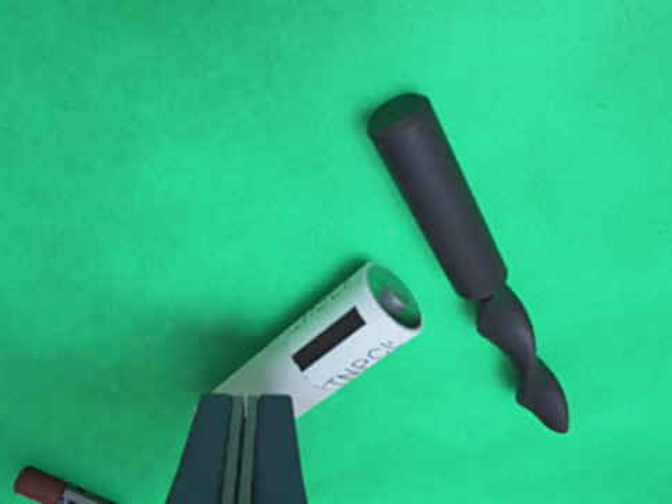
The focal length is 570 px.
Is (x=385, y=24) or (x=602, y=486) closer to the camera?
(x=385, y=24)

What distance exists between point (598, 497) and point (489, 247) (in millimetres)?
130

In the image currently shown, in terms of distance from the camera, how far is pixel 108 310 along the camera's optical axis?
0.444 ft

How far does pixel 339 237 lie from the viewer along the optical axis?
0.12 meters

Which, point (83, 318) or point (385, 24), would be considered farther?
point (83, 318)

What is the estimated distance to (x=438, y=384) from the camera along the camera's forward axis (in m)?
0.16

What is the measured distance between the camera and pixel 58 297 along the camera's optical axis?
5.21 inches

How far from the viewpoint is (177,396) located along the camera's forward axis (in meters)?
0.16

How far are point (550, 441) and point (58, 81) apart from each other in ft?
0.53

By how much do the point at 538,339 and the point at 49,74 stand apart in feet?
0.41

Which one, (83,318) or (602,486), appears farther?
(602,486)

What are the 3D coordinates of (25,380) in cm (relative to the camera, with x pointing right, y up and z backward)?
(-8.5, -3.5, -15.1)

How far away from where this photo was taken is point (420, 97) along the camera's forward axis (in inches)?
3.85

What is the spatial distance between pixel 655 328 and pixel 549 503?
0.281 ft

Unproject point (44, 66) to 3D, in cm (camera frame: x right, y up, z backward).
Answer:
(-5.2, 3.3, -9.8)

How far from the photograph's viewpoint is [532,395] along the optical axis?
145 millimetres

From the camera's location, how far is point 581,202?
4.74 inches
